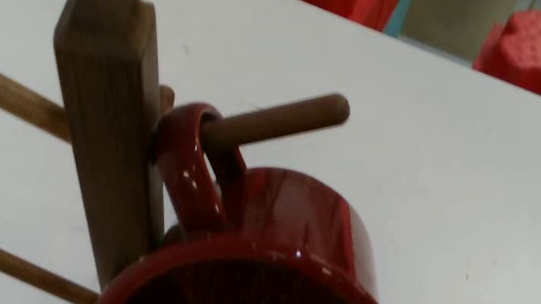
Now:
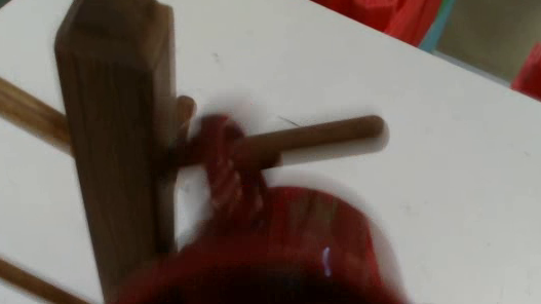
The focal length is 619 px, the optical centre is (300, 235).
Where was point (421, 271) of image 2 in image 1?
[394, 247]
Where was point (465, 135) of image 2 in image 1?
[430, 115]
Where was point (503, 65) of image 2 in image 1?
[466, 46]
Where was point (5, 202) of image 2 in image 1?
out of view
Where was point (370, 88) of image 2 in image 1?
[337, 74]
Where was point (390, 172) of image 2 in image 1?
[360, 153]
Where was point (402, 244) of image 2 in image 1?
[376, 222]
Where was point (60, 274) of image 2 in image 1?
[46, 267]
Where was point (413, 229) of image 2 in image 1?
[385, 207]
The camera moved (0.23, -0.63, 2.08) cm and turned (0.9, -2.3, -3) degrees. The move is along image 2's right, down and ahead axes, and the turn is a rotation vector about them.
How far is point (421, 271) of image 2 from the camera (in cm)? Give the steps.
In image 1: (394, 247)
Lens distortion: small
Without the rotation = (394, 247) rotated by (-0.9, 2.3, 3) degrees = (419, 262)
Disparity in y = 262 - 271 = -9 px, too small to triangulate
Depth ~ 50.0 cm
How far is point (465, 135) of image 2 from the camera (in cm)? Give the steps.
In image 1: (430, 115)
Lens distortion: small
Without the rotation = (430, 115) rotated by (-0.9, 2.3, 3) degrees = (462, 132)
Disparity in x = 462 - 465 = -3 px, too small to triangulate
Depth ~ 58.9 cm
